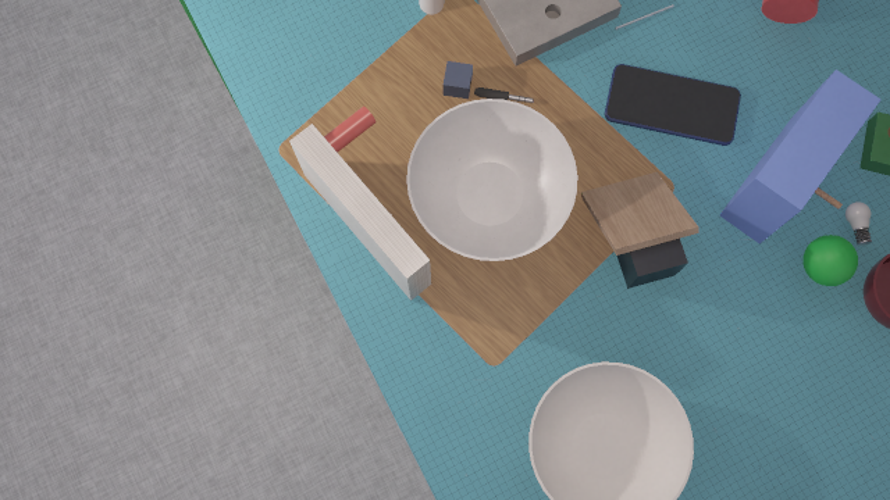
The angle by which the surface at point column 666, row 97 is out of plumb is 90 deg.
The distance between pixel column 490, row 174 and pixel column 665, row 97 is 0.227 meters.
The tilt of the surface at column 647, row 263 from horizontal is 0 deg.
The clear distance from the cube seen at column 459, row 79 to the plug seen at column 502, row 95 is 0.006 meters.
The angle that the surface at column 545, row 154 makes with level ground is 51 deg.
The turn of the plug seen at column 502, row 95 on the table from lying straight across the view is 10 deg.
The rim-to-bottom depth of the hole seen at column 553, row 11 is 0.016 meters.
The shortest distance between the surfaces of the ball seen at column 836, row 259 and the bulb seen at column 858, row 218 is 0.018 meters.
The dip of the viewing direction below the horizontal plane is 76 deg.
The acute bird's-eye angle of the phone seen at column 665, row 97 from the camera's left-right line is 13 deg.
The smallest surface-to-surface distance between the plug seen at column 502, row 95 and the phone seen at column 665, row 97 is 0.085 meters.
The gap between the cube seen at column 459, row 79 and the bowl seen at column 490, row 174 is 0.035 meters.
